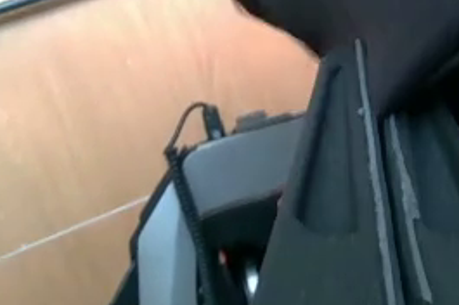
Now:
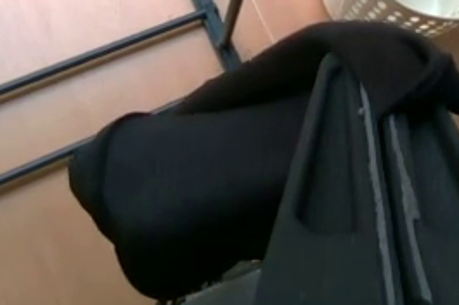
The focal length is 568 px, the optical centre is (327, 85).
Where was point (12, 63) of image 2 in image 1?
out of view
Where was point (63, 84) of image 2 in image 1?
out of view
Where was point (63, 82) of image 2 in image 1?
out of view
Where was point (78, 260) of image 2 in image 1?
[88, 99]
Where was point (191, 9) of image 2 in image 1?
out of view
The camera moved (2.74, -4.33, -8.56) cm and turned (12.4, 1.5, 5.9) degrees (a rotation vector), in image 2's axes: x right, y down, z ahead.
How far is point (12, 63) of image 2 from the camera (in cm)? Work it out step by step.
Match in image 1: out of view, so can't triangulate
Estimated depth ≈ 110.5 cm
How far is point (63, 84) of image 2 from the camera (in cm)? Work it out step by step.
Match in image 1: out of view, so can't triangulate
Estimated depth ≈ 111.9 cm
